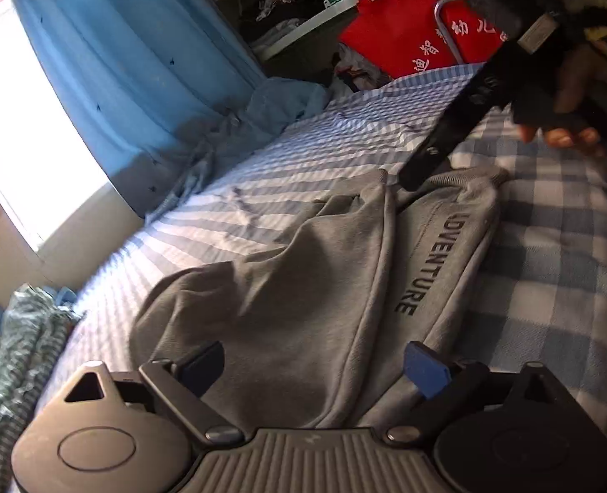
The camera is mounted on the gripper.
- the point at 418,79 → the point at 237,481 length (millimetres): 891
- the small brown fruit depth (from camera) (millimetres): No small brown fruit in view
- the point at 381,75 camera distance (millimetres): 1054
